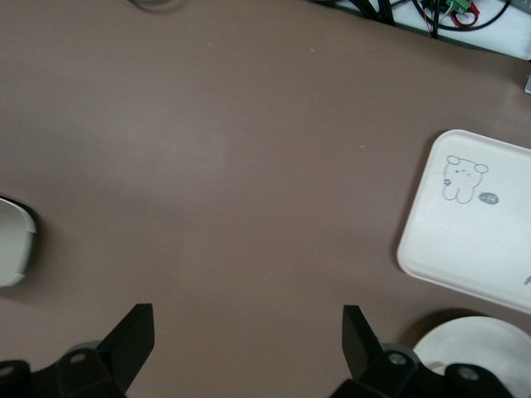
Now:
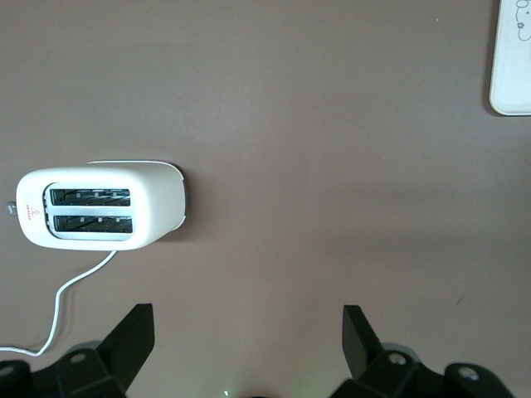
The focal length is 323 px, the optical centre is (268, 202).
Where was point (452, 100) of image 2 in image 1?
[358, 239]
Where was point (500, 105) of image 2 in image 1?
[407, 262]
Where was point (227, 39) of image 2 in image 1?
[132, 92]
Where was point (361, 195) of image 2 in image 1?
[230, 312]
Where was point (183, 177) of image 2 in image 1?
[35, 228]
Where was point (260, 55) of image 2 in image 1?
[161, 120]
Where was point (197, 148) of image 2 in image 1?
[62, 199]
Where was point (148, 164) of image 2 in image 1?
out of view
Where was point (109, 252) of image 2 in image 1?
out of view
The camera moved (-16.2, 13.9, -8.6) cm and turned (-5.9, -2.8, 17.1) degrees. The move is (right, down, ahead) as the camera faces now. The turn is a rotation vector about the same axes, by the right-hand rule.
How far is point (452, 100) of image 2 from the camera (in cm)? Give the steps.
Same point in image 1: (358, 239)
Lens distortion: small
Without the rotation = (358, 239) rotated by (5.9, 2.8, -17.1) degrees = (377, 176)
Parallax in y = 176 − 100 = 76 px
Pixels from centre = 176 − 202 = -26 px
Depth = (focal length × move down − pixels from centre × move ahead) / parallax = (323 × 13.9 − (-26) × (-8.6)) / 76 = (4489.7 − 223.6) / 76 = 4266.1 / 76 = 56.1 cm
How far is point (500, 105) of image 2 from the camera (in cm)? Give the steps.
Same point in image 1: (407, 262)
Lens distortion: small
Without the rotation = (407, 262) rotated by (5.9, 2.8, -17.1) degrees = (432, 183)
Parallax in y = 183 − 105 = 78 px
Pixels from centre = 183 − 202 = -19 px
Depth = (focal length × move down − pixels from centre × move ahead) / parallax = (323 × 13.9 − (-19) × (-8.6)) / 78 = (4489.7 − 163.4) / 78 = 4326.3 / 78 = 55.5 cm
